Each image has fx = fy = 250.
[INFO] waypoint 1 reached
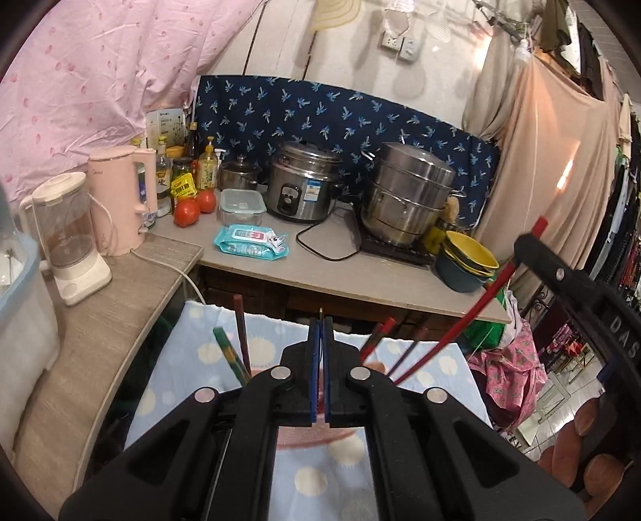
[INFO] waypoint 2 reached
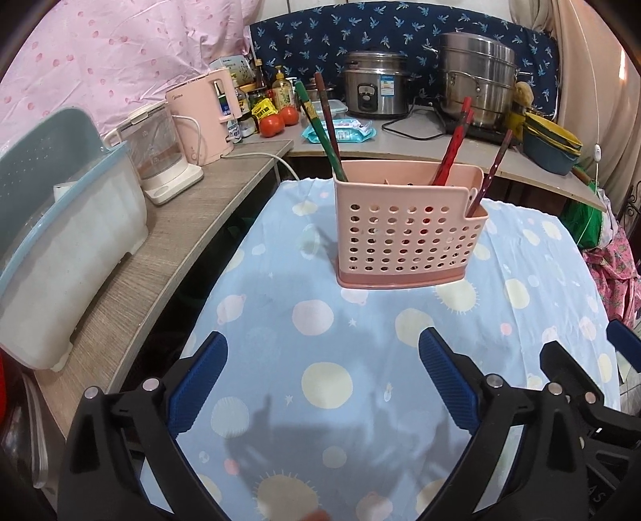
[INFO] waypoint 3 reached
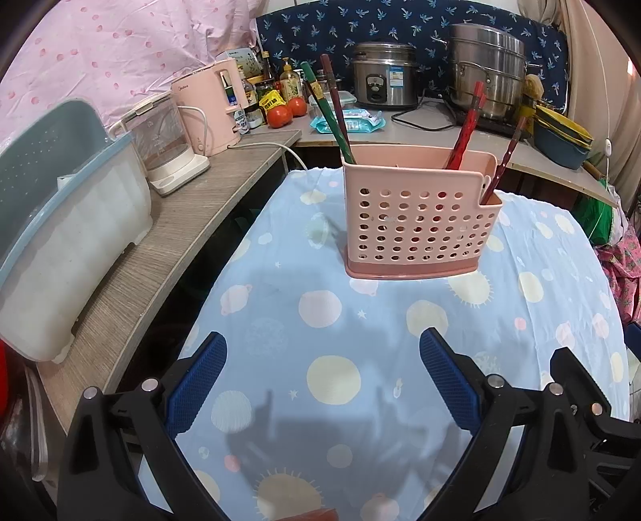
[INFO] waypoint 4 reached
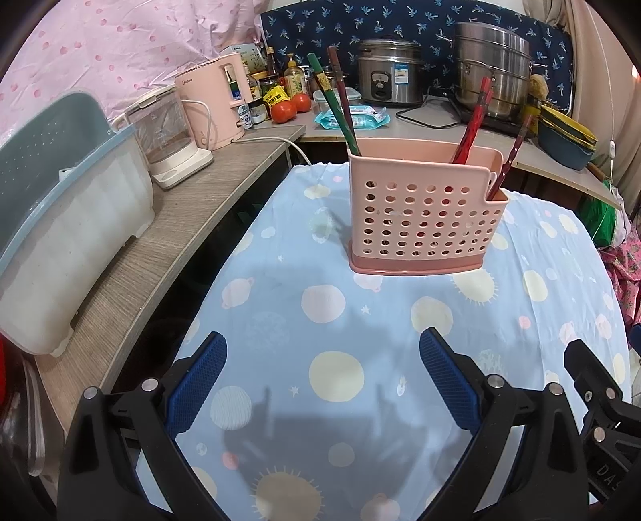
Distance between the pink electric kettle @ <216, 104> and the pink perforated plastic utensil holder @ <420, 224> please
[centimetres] approximately 56 cm
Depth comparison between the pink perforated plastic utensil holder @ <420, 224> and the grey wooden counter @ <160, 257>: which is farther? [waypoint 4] the grey wooden counter
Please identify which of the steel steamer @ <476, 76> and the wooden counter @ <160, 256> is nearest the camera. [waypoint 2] the wooden counter
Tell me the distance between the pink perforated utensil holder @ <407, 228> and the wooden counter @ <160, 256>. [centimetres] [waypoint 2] approximately 36 cm
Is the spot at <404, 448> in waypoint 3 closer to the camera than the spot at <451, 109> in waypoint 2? yes
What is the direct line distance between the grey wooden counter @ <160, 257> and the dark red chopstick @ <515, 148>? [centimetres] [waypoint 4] approximately 49 cm
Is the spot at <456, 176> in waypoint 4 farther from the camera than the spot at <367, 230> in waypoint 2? no
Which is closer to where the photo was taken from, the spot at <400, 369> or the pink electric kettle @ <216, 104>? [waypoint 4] the spot at <400, 369>
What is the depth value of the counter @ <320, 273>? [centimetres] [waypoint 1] approximately 66 cm
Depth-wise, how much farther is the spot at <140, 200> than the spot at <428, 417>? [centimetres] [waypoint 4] approximately 13 cm
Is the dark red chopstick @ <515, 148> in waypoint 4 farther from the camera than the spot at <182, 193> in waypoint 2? no
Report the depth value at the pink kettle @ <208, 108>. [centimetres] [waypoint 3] approximately 48 cm
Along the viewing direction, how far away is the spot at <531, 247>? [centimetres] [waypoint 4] approximately 29 cm
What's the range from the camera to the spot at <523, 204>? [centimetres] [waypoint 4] approximately 36 cm
